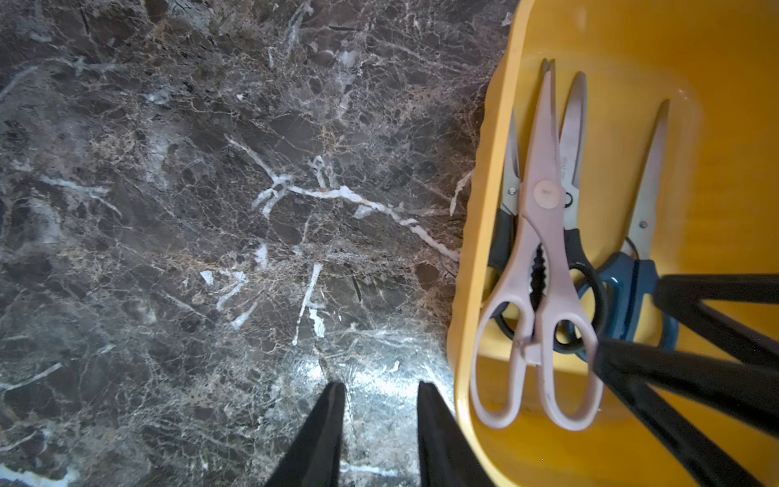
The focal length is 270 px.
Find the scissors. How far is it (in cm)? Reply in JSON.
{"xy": [542, 195], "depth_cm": 15.9}
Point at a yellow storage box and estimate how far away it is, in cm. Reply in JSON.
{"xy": [688, 51], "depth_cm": 16.5}
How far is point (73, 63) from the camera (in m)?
0.18
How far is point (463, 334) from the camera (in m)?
0.11
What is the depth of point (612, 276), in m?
0.17
